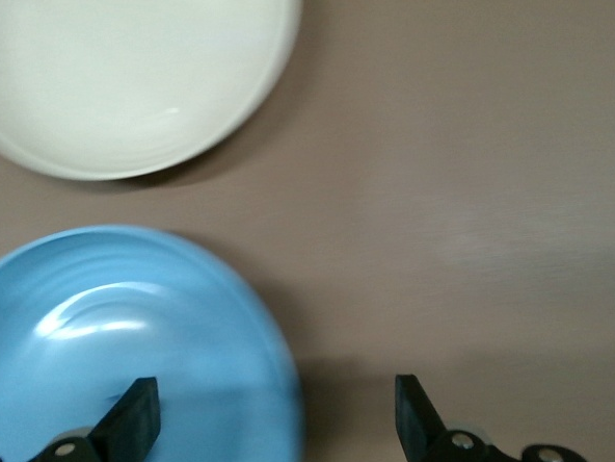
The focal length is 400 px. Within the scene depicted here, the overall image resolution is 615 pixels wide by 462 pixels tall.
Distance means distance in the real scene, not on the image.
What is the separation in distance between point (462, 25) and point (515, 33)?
2.9 cm

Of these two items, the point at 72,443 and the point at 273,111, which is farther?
the point at 273,111

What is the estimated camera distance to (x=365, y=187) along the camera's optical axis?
22.0 cm

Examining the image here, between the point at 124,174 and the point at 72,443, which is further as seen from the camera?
the point at 124,174

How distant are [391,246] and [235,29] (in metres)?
0.153

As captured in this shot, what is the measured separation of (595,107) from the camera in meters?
0.218

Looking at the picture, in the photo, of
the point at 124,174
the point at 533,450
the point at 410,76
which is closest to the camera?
the point at 533,450

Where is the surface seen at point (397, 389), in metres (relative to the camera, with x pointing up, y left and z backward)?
(-0.056, -0.032, -0.141)

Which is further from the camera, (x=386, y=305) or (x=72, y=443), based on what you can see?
(x=386, y=305)

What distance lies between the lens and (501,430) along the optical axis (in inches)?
7.97

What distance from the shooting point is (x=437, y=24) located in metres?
0.228

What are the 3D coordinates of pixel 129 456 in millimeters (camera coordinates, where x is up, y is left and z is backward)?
(-69, 55, -122)

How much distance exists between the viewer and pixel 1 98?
0.740 ft

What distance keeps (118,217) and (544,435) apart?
255 mm

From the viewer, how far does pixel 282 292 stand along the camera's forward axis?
217 millimetres

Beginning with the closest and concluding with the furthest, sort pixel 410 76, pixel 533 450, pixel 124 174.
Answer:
pixel 533 450
pixel 124 174
pixel 410 76

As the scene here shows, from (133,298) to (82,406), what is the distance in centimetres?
6.4

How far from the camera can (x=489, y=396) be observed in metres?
0.205

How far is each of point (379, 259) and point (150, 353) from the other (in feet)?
0.436

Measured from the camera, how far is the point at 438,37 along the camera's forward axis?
22.7 cm

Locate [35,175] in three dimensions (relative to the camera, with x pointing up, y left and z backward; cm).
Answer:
(3.3, 16.0, -23.3)

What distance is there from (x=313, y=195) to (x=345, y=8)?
11.1 centimetres

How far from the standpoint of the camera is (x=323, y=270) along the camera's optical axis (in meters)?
0.217
